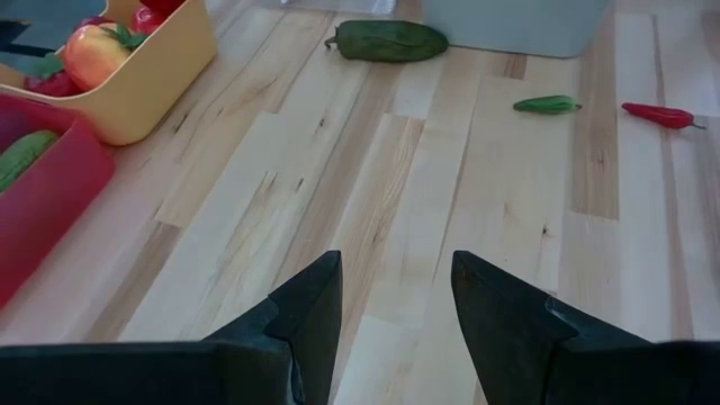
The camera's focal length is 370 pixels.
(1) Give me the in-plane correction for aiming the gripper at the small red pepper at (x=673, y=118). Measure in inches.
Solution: Right by 10.6 inches, up by 0.7 inches
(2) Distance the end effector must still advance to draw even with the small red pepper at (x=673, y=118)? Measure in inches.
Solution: Around 9.4 inches
